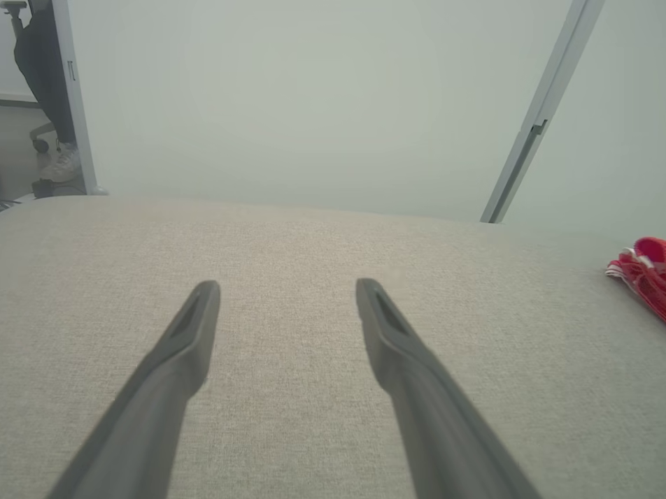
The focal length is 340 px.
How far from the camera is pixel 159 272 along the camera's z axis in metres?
0.322

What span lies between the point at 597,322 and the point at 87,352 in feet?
1.586

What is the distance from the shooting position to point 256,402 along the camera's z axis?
229mm

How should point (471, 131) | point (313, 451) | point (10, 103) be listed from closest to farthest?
point (313, 451) < point (471, 131) < point (10, 103)

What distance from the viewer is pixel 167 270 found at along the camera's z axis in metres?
0.328

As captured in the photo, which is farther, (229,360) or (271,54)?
(271,54)

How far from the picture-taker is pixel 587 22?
0.764m

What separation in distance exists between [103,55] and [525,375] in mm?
856

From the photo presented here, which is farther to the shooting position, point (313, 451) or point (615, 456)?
point (615, 456)

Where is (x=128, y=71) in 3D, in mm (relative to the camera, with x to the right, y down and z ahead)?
(-413, -363, 660)

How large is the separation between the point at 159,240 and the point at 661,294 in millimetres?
577

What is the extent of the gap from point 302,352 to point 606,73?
38.11 inches

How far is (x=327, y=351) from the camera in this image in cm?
27.8

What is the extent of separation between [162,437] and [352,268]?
33.1 cm

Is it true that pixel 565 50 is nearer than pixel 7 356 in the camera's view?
No

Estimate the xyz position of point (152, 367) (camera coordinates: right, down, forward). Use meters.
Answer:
(-0.038, 0.025, 0.067)

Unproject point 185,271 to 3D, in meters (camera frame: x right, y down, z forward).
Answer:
(-0.148, 0.022, 0.330)

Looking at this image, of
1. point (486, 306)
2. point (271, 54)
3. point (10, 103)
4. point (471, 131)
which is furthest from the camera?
point (10, 103)

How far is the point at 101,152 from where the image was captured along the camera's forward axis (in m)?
0.731

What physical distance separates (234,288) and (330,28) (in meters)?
0.603

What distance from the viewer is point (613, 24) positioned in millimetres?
772

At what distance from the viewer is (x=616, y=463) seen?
25.2cm

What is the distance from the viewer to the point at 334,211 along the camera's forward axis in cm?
55.3
